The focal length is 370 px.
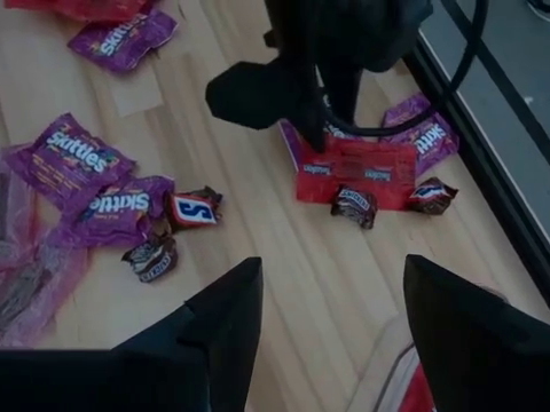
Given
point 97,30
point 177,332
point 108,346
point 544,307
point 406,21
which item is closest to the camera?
point 177,332

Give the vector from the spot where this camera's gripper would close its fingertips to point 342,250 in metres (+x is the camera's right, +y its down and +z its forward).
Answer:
(0.044, 0.019, 0.215)

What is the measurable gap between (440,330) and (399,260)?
0.257 meters

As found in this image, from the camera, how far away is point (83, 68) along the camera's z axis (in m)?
0.359

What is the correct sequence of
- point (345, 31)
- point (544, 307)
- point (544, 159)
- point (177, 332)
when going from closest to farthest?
point (177, 332)
point (345, 31)
point (544, 307)
point (544, 159)

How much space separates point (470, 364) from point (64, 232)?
31.2 cm

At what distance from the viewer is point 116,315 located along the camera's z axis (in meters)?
0.291

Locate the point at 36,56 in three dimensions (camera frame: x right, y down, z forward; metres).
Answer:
(-0.224, -0.141, 0.358)

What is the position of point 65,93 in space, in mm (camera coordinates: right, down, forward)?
(-191, -104, 349)

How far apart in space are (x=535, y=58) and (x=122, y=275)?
1886 millimetres

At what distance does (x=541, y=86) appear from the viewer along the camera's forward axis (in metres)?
1.498

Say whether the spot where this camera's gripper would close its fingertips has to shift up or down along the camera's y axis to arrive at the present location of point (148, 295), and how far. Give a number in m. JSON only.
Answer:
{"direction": "down", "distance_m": 0.052}

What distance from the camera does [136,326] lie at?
0.290 metres

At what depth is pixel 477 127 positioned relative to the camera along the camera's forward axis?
0.355 m

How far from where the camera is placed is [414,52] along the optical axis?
1.244ft

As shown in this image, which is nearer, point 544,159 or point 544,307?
point 544,307

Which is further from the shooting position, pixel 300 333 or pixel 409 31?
pixel 300 333

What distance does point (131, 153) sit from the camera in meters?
0.335

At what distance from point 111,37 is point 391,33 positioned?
0.272 metres

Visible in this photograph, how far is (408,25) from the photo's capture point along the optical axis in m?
0.227

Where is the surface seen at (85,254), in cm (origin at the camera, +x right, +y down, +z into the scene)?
(-15.1, 3.9, 30.3)

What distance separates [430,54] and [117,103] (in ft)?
1.030

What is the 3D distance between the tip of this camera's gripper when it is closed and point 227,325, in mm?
45

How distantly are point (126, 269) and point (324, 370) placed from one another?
0.177 meters

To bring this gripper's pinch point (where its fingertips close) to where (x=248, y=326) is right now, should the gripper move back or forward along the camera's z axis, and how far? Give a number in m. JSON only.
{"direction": "back", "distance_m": 0.022}

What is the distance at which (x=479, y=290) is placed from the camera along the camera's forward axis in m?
0.078

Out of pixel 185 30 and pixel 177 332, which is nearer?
pixel 177 332
